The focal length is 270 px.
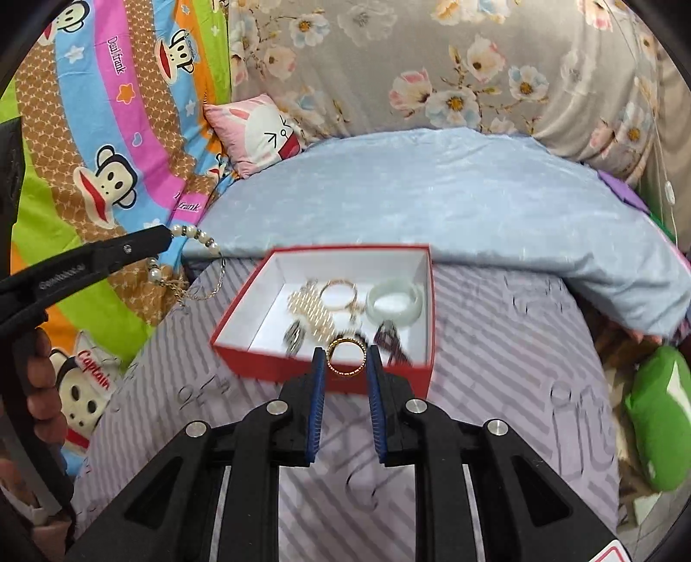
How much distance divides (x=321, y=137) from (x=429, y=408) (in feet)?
4.06

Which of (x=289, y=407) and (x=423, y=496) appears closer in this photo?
(x=423, y=496)

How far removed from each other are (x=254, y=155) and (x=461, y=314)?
36.14 inches

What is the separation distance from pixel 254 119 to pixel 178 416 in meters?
1.01

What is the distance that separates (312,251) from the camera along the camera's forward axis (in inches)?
14.95

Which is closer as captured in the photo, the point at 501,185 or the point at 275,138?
the point at 501,185

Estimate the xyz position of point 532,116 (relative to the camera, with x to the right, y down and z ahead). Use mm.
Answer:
(733, -692, 695)

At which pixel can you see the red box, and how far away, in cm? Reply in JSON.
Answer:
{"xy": [288, 367], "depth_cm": 24.7}

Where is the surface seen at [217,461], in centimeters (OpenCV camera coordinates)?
(-3.9, 5.1, 6.2)

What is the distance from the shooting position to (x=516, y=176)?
0.57 metres

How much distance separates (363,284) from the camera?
0.39 m

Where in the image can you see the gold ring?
(346, 359)

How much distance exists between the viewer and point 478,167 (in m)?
0.63

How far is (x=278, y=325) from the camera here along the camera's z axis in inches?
14.13

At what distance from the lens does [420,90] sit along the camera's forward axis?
0.80 meters

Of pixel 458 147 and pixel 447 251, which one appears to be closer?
pixel 447 251

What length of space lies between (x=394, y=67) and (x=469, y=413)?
3.604ft

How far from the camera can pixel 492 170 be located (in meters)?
0.61

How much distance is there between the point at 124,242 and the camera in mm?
117
